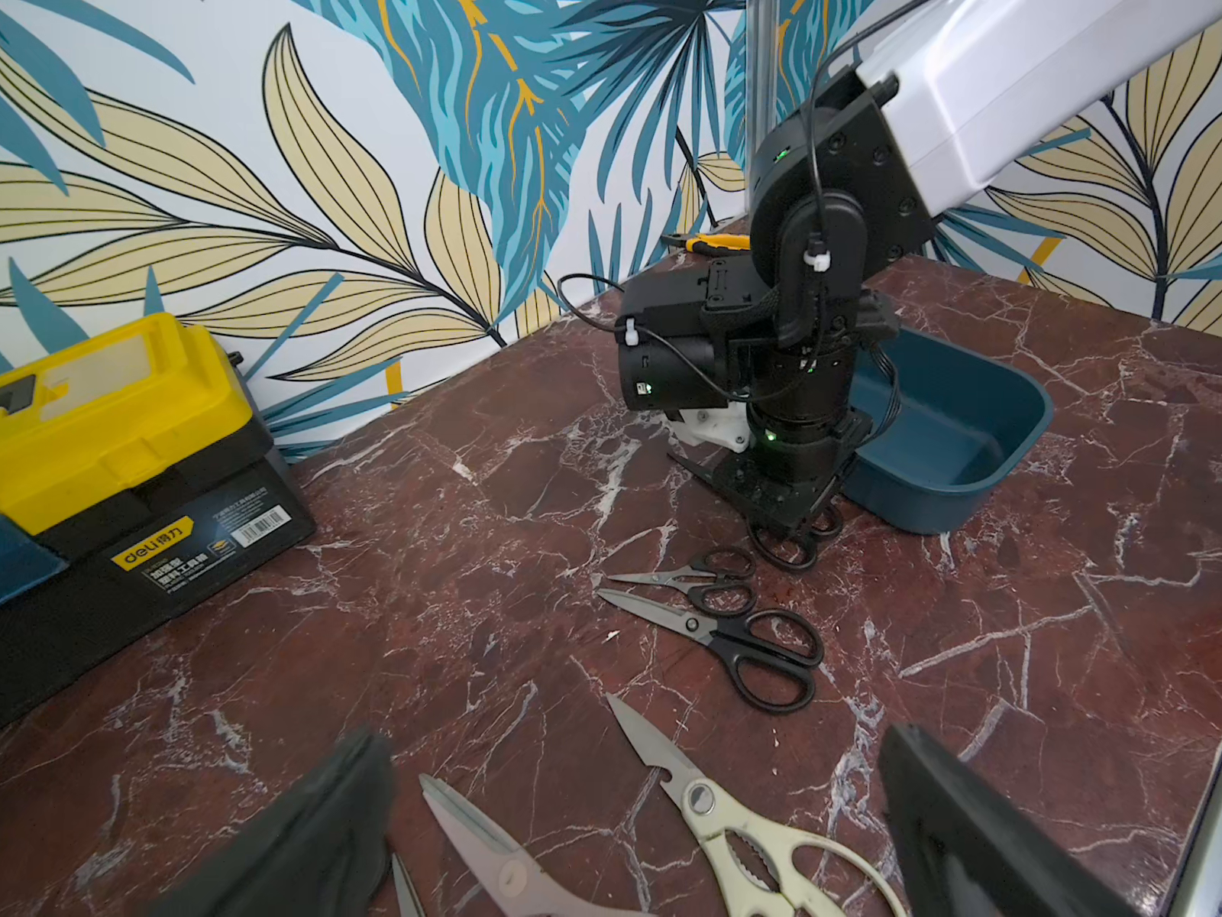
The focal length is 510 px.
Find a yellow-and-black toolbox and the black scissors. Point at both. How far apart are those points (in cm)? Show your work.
Yellow-and-black toolbox: pixel (97, 488), depth ≈ 35.8 cm
Black scissors: pixel (723, 565), depth ≈ 41.2 cm
Gap across the image ≈ 45.2 cm
Depth gap = 41.2 - 35.8 = 5.4 cm
Straight-line distance = √(gap across the image² + depth gap²) = √(45.2² + 5.4²) = 45.5 cm
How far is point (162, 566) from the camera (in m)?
0.42
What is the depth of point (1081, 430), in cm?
45.7
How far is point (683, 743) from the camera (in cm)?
32.8
